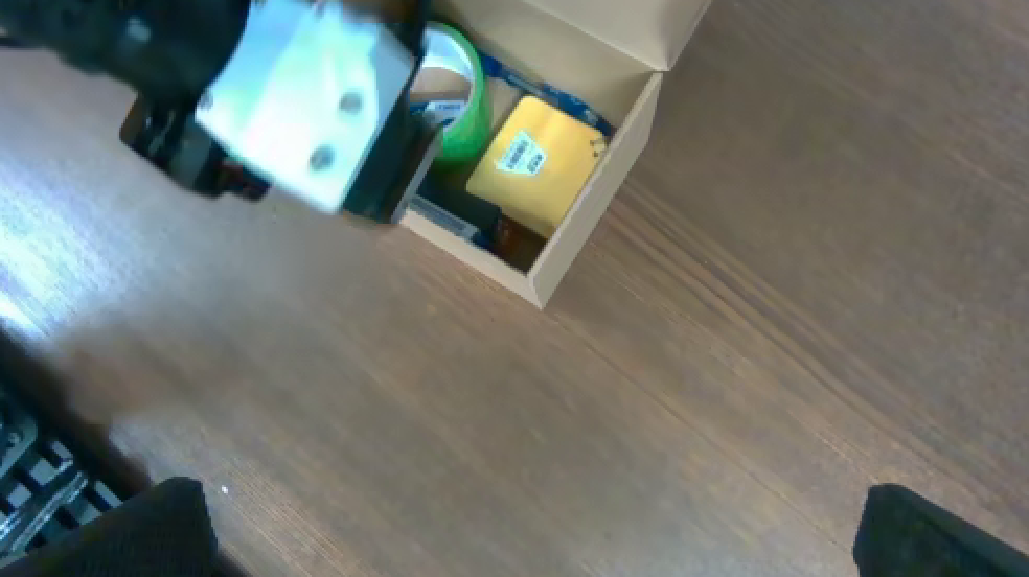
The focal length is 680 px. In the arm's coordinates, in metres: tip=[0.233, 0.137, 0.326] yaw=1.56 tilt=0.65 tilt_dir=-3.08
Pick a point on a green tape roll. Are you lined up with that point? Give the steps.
Green tape roll: at (463, 118)
Where the gripper would land, going straight down: (567, 436)
Error right in the picture ≈ -0.063 m
Error up in the picture ≈ 0.190 m
Picture right, in the arm's axes = (cos(yaw), sin(yaw)) = (cos(1.56), sin(1.56)) = (0.011, 1.000)
Picture up, in the arm's axes = (-sin(yaw), cos(yaw)) = (-1.000, 0.011)
Move = error right × picture right + error up × picture up = -0.063 × (0.011, 1.000) + 0.190 × (-1.000, 0.011) = (-0.191, -0.061) m
New position = tip + move = (0.233, 0.137) + (-0.191, -0.061) = (0.042, 0.076) m
Distance to move = √((-0.191)² + (-0.061)²) = 0.201 m
Lined up (within 0.02 m)? 0.201 ≥ 0.02, so no
